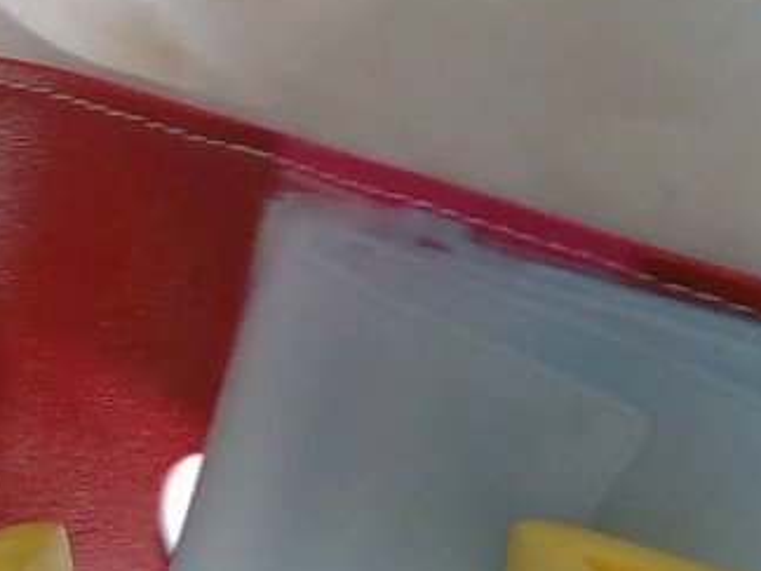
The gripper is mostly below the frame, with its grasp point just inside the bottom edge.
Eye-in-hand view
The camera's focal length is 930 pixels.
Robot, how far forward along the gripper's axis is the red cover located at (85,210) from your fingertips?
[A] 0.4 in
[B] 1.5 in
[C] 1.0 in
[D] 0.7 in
B
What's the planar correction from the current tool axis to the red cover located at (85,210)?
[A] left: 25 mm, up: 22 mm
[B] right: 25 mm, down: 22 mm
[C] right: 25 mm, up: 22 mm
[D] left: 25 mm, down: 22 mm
A
